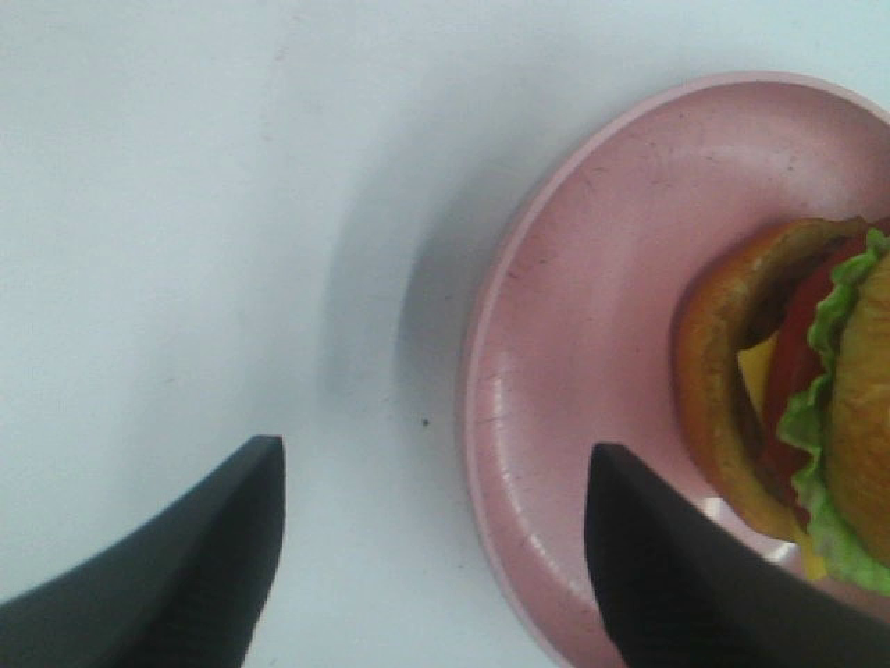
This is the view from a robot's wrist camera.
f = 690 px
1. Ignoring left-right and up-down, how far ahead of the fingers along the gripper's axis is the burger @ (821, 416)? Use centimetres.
5.3 centimetres
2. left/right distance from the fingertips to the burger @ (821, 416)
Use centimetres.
9.6 centimetres to the right
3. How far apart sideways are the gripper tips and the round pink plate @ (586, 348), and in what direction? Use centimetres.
4.5 centimetres to the right
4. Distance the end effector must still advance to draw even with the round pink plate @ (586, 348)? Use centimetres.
9.4 centimetres
